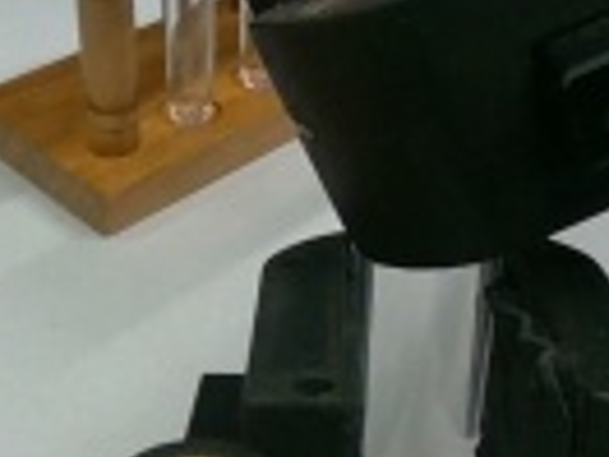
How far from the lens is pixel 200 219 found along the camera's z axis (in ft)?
0.946

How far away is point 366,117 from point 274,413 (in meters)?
0.023

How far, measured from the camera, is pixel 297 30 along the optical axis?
0.073m

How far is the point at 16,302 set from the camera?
10.18 inches

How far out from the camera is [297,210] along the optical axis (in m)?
0.294

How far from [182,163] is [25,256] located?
5.1 centimetres

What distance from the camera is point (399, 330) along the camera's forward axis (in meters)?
0.086

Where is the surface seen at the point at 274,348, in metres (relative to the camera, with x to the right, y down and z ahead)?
(-0.002, 0.010, 0.082)

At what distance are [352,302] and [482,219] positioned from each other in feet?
0.052

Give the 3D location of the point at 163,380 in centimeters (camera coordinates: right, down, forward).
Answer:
(-3.3, 3.7, 23.9)

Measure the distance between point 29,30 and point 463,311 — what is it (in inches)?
12.43

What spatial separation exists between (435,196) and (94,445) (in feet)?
0.541

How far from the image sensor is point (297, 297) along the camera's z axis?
0.089 metres

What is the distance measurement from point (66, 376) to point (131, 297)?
31mm

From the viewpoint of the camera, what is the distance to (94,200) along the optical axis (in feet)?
0.908

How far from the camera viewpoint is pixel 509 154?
7.3 cm

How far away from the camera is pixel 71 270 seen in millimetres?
269

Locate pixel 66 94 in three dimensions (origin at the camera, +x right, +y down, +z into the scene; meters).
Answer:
(-0.072, -0.040, 0.310)
